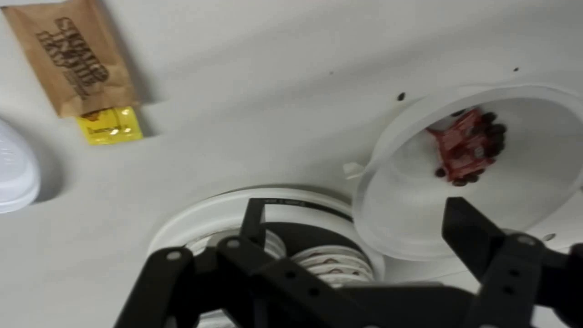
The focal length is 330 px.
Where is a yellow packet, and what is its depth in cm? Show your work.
Position in the image: (112, 127)
Edges: (82, 131), (138, 121)
Apparent size = sqrt((138 - 82)^2 + (131 - 121)^2) = 57 px
Physical size ≈ 3.7 cm
Distance from the camera = focal length * physical size / apparent size = 330 * 3.7 / 57 = 21.4 cm
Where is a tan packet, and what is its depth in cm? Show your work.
Position in the image: (70, 59)
Edges: (34, 71), (112, 37)
Apparent size = sqrt((112 - 34)^2 + (71 - 37)^2) = 85 px
Physical size ≈ 4.8 cm
Distance from the camera = focal length * physical size / apparent size = 330 * 4.8 / 85 = 18.6 cm
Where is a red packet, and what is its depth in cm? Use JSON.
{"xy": [463, 146], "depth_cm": 24.5}
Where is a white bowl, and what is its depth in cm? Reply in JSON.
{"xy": [537, 153], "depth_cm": 25.0}
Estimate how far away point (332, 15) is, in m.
0.191
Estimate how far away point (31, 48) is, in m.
0.180
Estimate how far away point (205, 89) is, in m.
0.215
